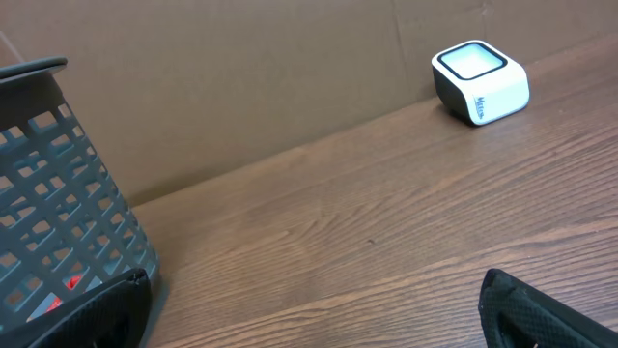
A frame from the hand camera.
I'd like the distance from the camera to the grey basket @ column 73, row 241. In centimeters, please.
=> 27 centimetres
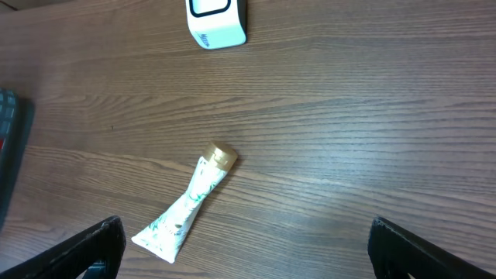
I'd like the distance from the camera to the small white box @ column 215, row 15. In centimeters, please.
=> 39 centimetres
